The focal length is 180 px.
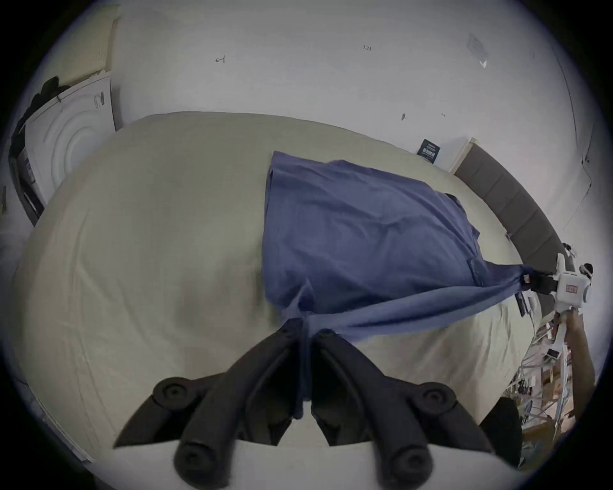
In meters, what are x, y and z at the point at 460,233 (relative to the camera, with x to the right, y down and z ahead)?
(0.397, -0.031, 0.356)

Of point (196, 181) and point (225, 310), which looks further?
point (196, 181)

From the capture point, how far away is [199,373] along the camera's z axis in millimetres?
125

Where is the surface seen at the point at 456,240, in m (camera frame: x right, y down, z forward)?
(0.355, -0.014, 0.334)

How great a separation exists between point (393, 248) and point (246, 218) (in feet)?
0.749

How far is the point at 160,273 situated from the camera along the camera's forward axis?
169 mm

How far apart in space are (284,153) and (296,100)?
55.8 centimetres

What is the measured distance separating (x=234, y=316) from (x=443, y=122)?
1.394m

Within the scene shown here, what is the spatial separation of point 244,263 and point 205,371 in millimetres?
129

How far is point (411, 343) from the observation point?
19.0 centimetres

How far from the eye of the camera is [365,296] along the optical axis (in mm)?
213

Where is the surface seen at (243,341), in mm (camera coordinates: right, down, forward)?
(-62, 95, 156)

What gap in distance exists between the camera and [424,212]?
1.186 ft

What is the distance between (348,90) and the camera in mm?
648

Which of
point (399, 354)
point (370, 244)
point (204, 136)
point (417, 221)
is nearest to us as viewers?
point (399, 354)

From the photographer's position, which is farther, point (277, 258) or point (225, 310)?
point (277, 258)

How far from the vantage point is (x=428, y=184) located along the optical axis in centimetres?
57.4

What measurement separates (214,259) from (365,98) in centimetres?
98.7

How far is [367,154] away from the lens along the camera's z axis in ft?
1.845

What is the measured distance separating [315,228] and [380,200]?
0.559 ft

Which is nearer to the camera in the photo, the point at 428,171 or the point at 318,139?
the point at 318,139

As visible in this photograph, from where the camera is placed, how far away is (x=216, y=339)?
0.150m

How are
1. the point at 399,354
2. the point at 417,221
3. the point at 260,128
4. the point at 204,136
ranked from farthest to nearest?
the point at 260,128
the point at 204,136
the point at 417,221
the point at 399,354
